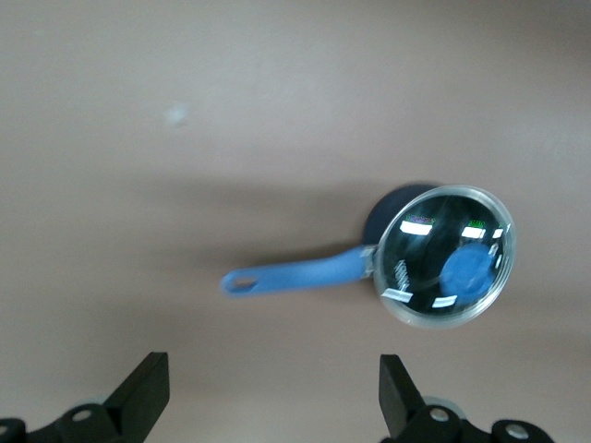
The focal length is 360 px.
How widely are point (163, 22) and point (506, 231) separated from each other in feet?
1.515

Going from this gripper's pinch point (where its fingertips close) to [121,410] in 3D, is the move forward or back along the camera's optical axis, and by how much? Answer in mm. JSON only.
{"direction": "back", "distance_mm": 51}

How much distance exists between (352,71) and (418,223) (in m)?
0.201

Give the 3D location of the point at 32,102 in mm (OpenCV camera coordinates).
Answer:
(-304, -140, 406)

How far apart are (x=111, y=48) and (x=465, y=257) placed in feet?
1.548

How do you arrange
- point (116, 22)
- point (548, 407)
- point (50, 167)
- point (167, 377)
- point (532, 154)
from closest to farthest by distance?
point (167, 377) → point (116, 22) → point (50, 167) → point (532, 154) → point (548, 407)

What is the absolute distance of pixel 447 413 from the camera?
0.104 metres

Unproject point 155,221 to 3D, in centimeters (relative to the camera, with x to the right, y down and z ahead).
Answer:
(-18.0, -0.6, 45.1)

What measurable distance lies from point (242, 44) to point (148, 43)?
0.349 ft

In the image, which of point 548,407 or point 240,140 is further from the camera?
point 548,407

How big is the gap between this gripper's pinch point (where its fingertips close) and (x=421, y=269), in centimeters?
30.9

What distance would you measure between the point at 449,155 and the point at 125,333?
496mm

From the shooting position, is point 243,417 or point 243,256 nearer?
point 243,256

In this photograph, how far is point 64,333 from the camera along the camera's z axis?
472mm

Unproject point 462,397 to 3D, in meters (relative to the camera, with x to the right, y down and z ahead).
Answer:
(0.260, 0.273, 0.563)

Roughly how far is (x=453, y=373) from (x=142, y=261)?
48.7cm

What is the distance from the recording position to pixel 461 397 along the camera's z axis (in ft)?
1.847

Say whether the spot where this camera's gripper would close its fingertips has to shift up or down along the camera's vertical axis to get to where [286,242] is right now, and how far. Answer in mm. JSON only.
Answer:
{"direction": "up", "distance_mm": 40}

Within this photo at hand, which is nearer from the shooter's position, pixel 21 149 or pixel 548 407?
pixel 21 149

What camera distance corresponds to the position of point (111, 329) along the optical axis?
18.82 inches

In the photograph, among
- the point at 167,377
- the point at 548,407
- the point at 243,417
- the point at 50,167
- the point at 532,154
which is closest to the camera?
the point at 167,377

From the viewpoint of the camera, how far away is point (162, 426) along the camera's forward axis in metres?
0.520

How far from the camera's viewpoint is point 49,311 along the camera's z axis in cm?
46.3

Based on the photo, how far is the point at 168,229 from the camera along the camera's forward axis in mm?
455

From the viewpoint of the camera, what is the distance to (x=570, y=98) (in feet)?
1.543

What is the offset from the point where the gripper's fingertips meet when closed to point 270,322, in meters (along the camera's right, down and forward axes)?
(-0.029, 0.073, 0.335)

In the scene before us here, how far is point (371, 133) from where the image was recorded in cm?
45.4
